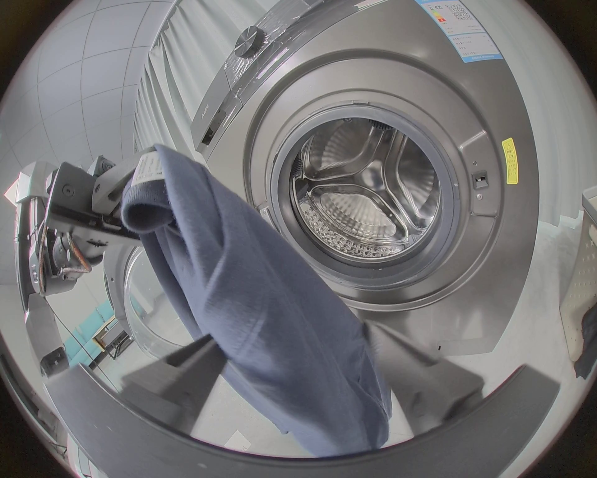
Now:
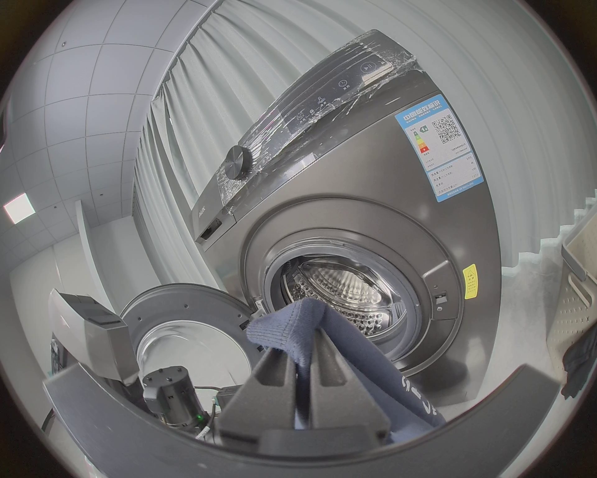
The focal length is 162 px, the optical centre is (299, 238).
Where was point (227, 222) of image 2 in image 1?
[233, 109]
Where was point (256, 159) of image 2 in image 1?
[269, 35]
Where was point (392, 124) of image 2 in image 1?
out of view
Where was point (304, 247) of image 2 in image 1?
[320, 115]
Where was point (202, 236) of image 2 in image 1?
[204, 141]
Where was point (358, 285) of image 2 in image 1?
[372, 211]
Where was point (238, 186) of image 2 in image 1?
[248, 63]
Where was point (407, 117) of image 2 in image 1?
out of view
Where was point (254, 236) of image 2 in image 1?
[261, 120]
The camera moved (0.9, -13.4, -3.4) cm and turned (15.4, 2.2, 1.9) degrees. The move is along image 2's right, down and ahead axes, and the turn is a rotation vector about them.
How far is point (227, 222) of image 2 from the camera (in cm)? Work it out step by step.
Match in image 1: (233, 109)
Lens distortion: too large to triangulate
Estimated depth ≈ 33.6 cm
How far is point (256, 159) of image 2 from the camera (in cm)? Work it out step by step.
Match in image 1: (269, 35)
Lens distortion: too large to triangulate
Estimated depth ≈ 24.4 cm
